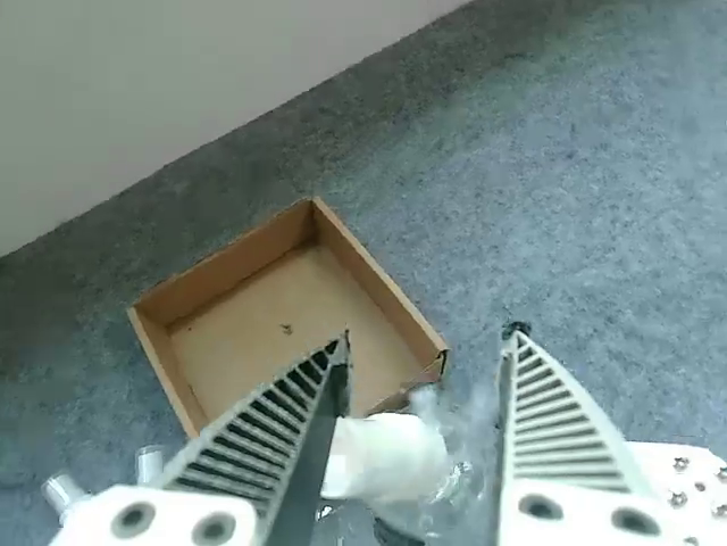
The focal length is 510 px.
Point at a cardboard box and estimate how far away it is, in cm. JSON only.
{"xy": [220, 327], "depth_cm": 37.1}
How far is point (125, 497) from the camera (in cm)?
7.7
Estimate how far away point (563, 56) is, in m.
0.49
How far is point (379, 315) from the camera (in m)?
0.36
